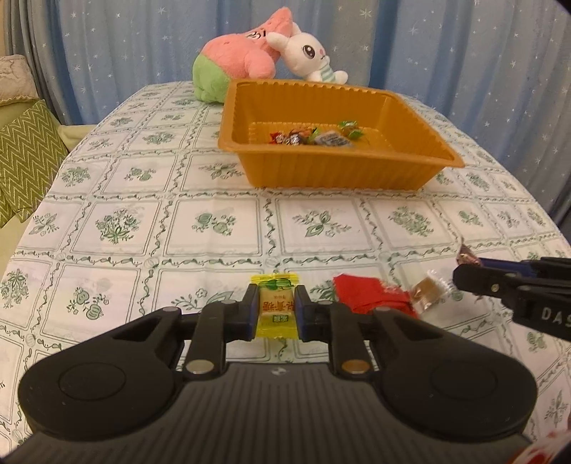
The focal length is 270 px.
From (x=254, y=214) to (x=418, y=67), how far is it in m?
0.780

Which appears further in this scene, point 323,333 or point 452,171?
point 452,171

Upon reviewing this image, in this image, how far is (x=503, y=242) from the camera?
249 mm

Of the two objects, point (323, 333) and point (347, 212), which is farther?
point (347, 212)

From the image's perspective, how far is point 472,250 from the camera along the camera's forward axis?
236mm

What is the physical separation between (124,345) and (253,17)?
85.6 cm

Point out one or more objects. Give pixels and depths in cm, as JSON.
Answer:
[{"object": "yellow candy wrapper", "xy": [276, 308], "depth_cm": 13.4}, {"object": "orange tray", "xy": [335, 171], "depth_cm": 26.1}, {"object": "matt printed cloth", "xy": [213, 221], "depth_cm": 24.2}]

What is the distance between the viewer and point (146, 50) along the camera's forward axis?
2.289 feet

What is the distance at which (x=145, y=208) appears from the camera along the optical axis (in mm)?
249

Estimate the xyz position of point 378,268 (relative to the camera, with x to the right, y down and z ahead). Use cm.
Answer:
(8.6, 3.7, 21.7)

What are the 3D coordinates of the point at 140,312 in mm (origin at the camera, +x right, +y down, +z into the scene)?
(-101, 63, 170)

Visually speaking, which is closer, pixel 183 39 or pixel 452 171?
pixel 452 171

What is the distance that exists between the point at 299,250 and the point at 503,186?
423 millimetres

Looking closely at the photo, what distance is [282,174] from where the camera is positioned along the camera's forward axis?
0.262m

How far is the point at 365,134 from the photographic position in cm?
39.6

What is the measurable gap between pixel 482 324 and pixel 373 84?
78.6 centimetres

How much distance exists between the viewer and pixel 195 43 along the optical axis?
0.689m

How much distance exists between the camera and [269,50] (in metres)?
0.428
